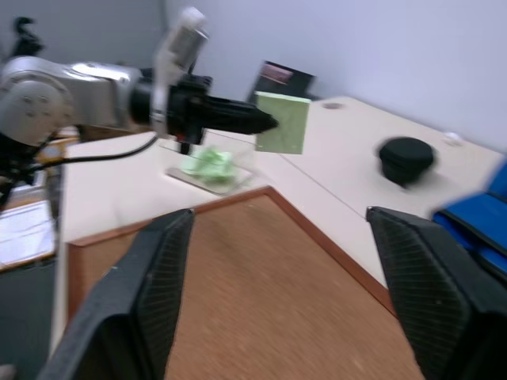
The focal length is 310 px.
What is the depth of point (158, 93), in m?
0.29
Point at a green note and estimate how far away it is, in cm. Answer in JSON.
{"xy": [289, 110], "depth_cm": 32.3}
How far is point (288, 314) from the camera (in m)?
0.32
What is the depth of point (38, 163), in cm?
29.2
